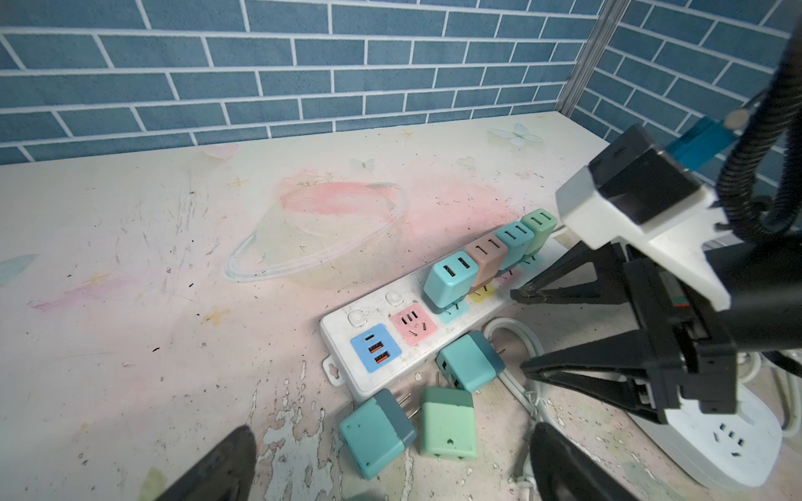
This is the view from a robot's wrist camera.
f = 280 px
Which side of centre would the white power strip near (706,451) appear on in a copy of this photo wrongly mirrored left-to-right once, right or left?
left

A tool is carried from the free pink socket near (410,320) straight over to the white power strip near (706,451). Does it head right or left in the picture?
right

